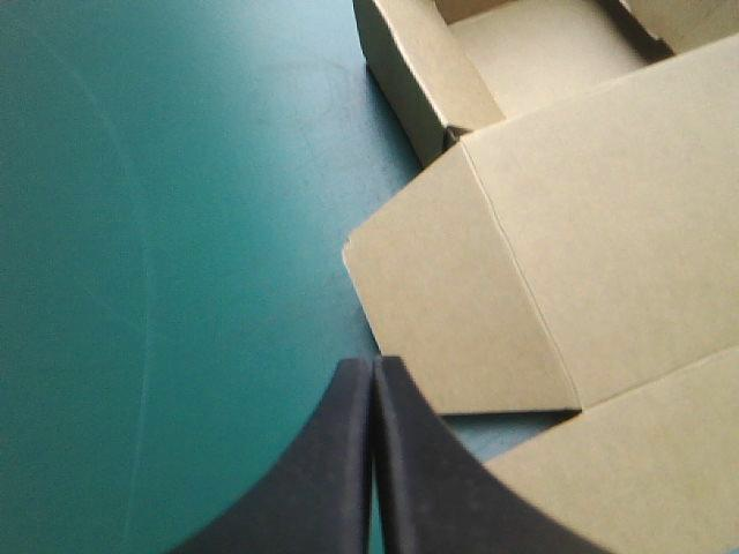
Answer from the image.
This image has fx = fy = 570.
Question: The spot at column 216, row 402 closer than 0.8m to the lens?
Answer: Yes.

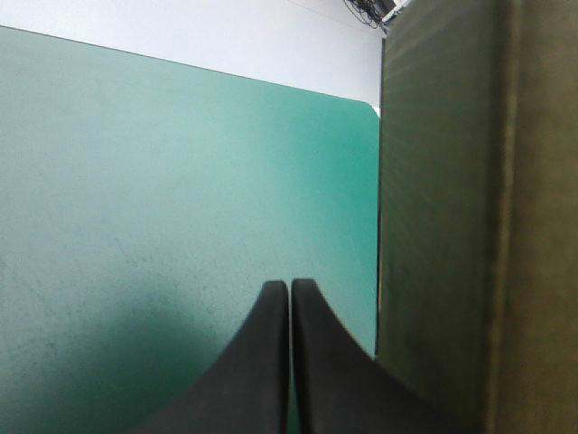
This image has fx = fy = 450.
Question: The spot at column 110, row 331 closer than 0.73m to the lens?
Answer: Yes.

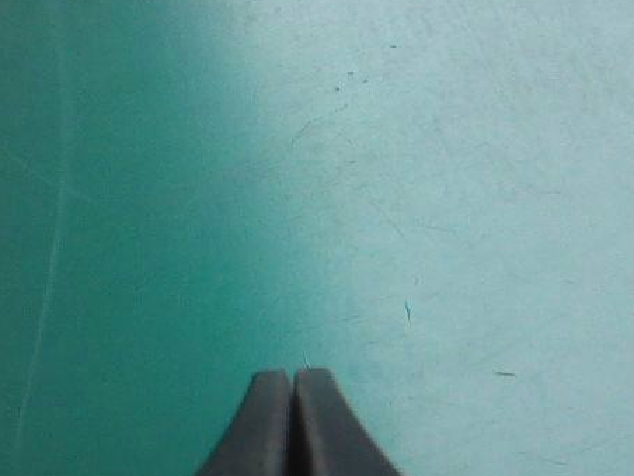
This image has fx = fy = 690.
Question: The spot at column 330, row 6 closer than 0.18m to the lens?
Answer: No.

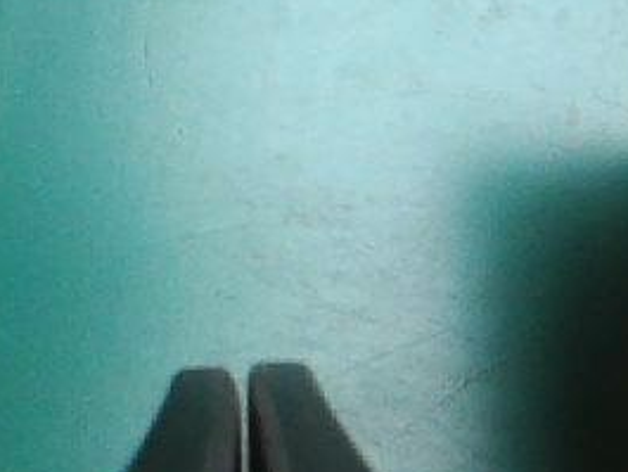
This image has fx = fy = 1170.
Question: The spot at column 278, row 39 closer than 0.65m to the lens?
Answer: Yes.

